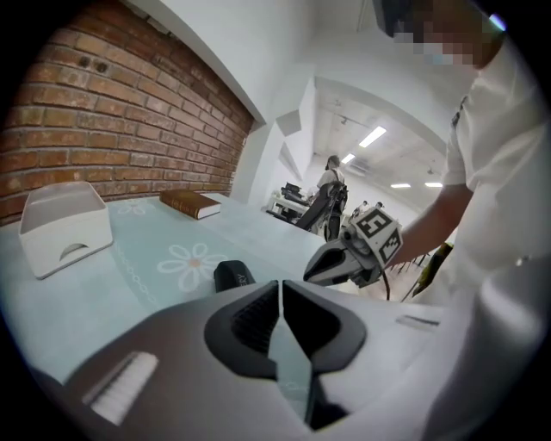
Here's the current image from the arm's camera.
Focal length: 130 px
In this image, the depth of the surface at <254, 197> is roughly 49 inches.
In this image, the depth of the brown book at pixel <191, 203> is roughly 17 inches.
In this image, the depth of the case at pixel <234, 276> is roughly 8 inches.
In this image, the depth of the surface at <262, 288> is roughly 4 inches.
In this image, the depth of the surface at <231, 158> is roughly 37 inches.
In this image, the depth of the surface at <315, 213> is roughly 39 inches.
